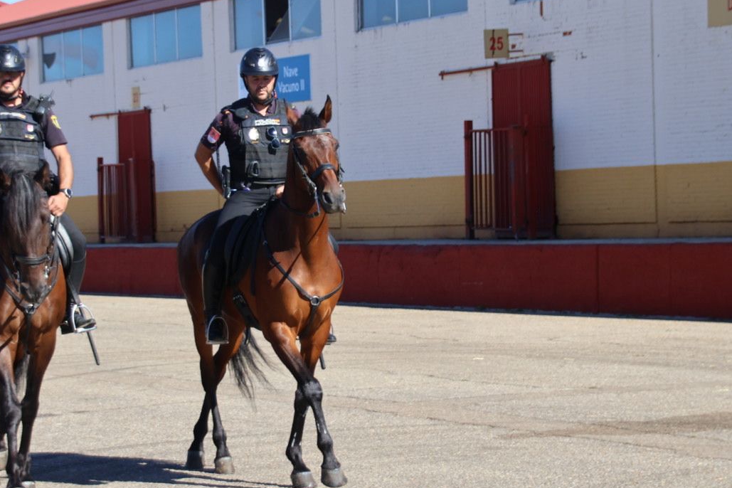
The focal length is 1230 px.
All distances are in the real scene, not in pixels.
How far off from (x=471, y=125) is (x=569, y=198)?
7.93ft

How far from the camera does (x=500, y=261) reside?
1991cm

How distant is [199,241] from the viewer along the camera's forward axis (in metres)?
8.53

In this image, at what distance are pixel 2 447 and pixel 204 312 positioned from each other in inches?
61.9

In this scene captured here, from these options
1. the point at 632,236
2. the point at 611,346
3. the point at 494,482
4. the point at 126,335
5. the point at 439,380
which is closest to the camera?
the point at 494,482

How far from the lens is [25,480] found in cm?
715

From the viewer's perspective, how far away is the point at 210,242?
8.28 m

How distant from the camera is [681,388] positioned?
1103cm

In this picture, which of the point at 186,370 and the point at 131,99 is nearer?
the point at 186,370

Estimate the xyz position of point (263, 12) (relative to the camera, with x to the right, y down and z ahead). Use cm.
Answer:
(-241, -545, 2869)

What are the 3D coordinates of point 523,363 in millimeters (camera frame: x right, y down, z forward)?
(1670, 1268, 13180)

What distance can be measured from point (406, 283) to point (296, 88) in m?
8.24

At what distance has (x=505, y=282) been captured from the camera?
19.8 metres

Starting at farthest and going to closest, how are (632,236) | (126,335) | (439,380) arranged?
(632,236)
(126,335)
(439,380)

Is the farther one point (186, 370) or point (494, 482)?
point (186, 370)

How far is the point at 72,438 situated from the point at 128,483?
1771mm

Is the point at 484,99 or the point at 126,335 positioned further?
the point at 484,99

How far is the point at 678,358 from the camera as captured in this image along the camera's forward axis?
13.3 meters

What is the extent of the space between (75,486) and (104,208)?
84.5 ft

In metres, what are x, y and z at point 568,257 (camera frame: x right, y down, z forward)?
(3.07, 0.21, 18.86)

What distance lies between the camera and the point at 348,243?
23.2 meters

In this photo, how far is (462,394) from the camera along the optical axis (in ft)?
36.1

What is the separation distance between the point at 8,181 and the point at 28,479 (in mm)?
1786
